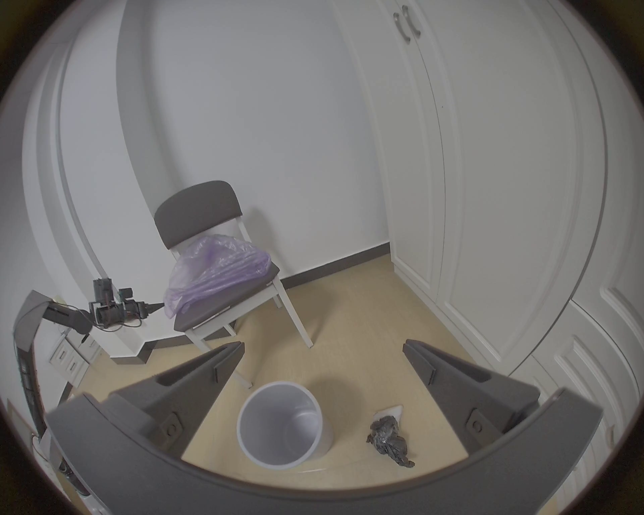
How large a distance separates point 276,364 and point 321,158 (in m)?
1.060

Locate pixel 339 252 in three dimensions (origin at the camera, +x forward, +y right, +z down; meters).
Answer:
(1.143, 0.115, -0.037)

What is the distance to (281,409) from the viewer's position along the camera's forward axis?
445 millimetres

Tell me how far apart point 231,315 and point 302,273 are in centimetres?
66.9

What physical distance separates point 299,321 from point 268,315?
419 mm

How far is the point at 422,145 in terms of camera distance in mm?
429

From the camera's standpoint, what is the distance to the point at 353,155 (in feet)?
2.897

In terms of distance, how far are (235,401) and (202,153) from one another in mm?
1209

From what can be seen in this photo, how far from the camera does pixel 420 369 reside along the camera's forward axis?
7.5cm

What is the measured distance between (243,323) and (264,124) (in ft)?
3.734

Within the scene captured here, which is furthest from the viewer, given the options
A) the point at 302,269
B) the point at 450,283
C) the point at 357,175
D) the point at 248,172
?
the point at 302,269

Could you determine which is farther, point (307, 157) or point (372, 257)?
point (372, 257)

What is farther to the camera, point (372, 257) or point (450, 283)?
point (372, 257)

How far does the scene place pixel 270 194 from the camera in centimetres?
90.2

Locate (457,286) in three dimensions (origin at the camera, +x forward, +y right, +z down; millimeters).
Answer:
(493, 459, 96)

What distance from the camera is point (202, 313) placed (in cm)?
43.4

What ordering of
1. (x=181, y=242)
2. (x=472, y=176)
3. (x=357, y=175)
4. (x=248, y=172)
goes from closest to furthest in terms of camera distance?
(x=472, y=176)
(x=181, y=242)
(x=248, y=172)
(x=357, y=175)

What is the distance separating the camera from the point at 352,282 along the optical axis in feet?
3.500

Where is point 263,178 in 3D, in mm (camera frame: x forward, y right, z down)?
(856, -314, -424)

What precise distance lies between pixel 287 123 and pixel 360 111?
1.323 ft

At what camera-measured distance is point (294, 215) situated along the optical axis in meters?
0.980

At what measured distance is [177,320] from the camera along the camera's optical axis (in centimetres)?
42.9

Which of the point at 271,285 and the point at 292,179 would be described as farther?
the point at 292,179
